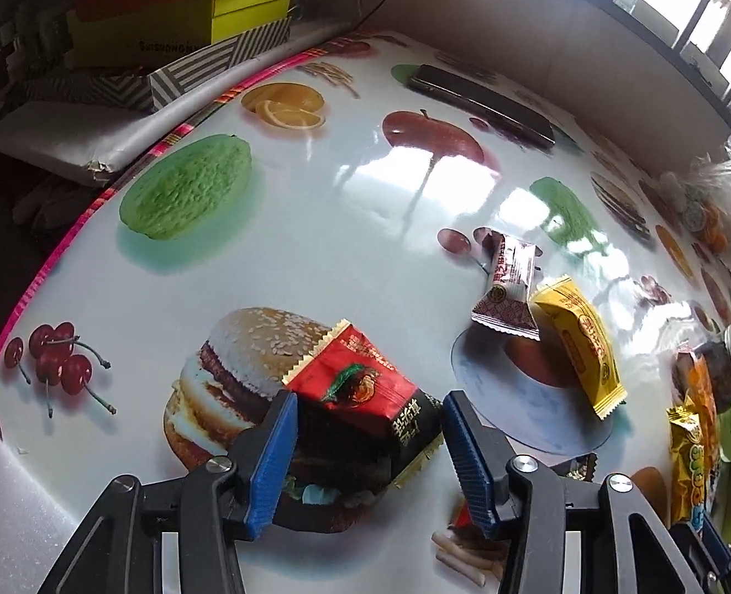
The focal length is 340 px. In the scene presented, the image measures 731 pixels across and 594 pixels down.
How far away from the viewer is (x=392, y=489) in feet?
0.380

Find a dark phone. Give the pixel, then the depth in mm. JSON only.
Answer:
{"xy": [480, 104], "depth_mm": 289}

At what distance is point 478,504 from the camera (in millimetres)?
67

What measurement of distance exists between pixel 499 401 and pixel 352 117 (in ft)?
0.713

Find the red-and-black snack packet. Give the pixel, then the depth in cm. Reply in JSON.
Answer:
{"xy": [364, 392], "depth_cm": 10.9}

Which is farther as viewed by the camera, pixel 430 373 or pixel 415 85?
pixel 415 85

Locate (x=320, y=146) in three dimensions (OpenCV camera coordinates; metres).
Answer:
(-0.030, -0.099, 0.206)

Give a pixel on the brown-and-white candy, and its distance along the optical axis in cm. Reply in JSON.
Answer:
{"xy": [506, 295], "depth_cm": 15.4}

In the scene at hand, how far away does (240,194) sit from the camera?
0.564 feet

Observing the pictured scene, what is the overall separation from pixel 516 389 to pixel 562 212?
0.165 meters

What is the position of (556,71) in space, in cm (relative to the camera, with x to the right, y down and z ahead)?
(29.7, -35.8, 38.4)

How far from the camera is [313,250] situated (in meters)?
0.162

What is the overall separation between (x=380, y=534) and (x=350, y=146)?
21.8 cm

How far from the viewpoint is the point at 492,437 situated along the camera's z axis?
83 mm

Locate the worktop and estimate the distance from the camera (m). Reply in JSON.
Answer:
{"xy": [315, 206], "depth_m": 0.177}

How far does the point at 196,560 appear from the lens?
42mm

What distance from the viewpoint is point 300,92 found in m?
0.242

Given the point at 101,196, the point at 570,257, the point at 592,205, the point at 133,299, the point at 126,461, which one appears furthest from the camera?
the point at 592,205

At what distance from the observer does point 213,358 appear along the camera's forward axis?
0.127 meters

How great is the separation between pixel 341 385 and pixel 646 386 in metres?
0.208

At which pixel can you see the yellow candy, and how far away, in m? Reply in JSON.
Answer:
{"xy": [582, 348], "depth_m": 0.150}

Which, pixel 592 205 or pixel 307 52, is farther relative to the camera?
pixel 307 52
